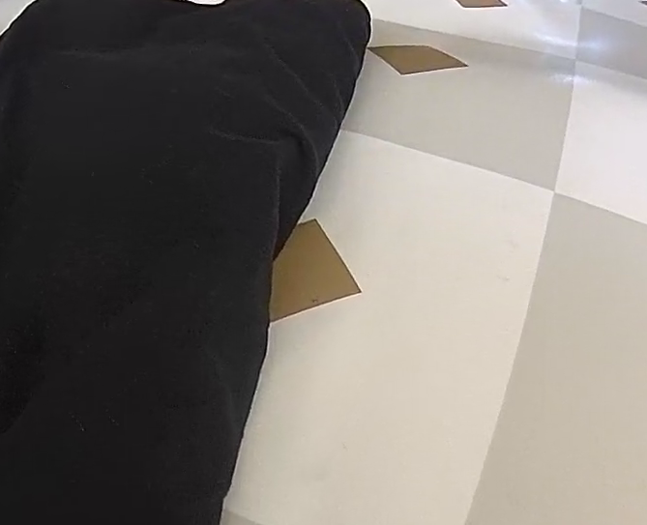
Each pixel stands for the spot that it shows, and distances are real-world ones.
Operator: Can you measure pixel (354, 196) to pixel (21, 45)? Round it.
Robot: approx. 19 cm
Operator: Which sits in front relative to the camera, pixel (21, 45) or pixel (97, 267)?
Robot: pixel (97, 267)
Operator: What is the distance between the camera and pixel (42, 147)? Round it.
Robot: approx. 29 cm
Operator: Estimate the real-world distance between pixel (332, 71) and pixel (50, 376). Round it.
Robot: approx. 20 cm
